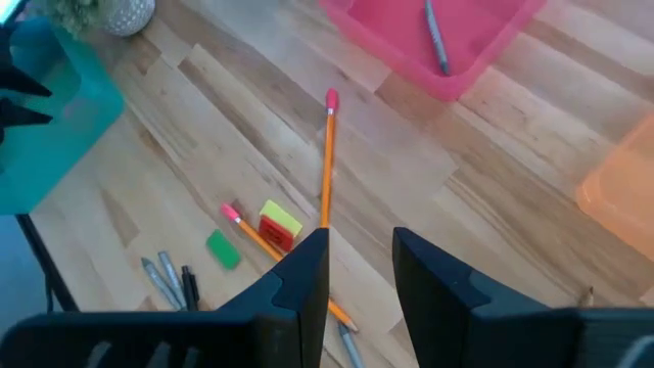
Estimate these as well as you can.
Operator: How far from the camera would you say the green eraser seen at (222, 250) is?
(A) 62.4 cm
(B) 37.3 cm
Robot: B
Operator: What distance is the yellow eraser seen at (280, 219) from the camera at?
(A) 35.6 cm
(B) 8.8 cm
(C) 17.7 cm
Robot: A
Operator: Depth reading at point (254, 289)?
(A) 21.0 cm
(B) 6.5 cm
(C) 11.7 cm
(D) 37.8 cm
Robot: B
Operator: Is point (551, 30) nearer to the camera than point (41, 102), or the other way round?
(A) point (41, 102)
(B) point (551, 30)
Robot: B
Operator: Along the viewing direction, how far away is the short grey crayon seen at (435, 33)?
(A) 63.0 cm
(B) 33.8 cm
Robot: B
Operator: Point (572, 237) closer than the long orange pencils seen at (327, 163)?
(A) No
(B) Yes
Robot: B
